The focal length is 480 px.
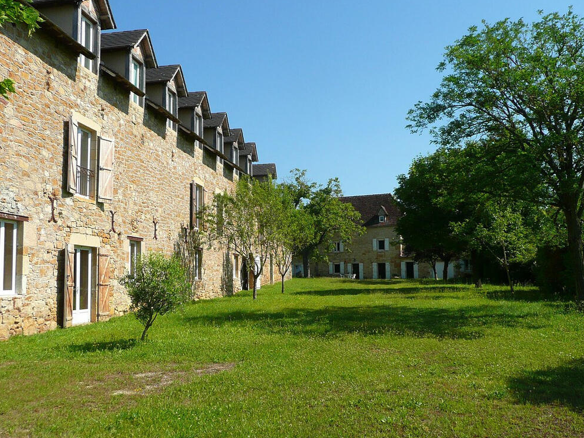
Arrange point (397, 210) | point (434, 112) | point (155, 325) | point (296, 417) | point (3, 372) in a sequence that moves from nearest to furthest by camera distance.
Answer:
point (296, 417)
point (3, 372)
point (155, 325)
point (434, 112)
point (397, 210)

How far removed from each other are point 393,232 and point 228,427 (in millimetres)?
46683

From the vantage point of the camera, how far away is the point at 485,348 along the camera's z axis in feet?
29.4

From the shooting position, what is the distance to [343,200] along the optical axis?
57402 mm

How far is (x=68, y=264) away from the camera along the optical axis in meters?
11.1

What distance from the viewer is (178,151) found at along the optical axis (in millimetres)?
18382

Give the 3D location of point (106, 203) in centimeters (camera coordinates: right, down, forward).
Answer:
(-506, -41, 1302)

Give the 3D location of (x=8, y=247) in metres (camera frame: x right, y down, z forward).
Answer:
(-5.79, 0.59, 9.63)

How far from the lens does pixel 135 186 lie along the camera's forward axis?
14.7 m

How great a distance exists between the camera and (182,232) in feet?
60.3

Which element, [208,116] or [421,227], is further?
[421,227]

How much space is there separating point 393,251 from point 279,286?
847 inches

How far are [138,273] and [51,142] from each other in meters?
4.03

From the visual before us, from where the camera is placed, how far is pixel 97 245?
12421 mm

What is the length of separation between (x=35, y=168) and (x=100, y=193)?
7.96ft

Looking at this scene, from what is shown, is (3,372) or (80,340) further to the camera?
(80,340)

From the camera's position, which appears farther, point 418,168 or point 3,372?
point 418,168

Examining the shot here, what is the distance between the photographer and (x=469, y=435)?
4454 mm

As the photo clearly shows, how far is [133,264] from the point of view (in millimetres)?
14403

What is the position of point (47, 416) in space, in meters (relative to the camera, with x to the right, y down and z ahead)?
(-2.51, 2.03, 4.78)

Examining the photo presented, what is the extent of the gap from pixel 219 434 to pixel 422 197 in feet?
90.2

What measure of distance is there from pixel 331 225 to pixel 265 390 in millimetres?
36425

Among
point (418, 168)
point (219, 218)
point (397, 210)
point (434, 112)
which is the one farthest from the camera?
point (397, 210)
